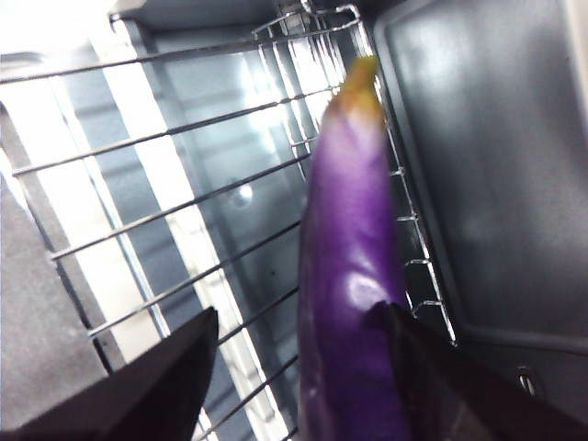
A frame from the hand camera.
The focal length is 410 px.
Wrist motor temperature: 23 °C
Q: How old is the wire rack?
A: Can't tell from a photo.
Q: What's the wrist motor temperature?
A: 23 °C
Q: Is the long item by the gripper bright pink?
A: No, it's purple.
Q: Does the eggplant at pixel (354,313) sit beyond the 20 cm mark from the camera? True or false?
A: False.
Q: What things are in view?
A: A purple eggplant-like object, a metal wire rack, a dark grey basin or tray, and dark gripper fingers.
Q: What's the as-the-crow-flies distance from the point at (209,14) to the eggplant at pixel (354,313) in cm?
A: It's about 15.7 cm.
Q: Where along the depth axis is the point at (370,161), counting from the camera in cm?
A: About 13.2 cm from the camera.
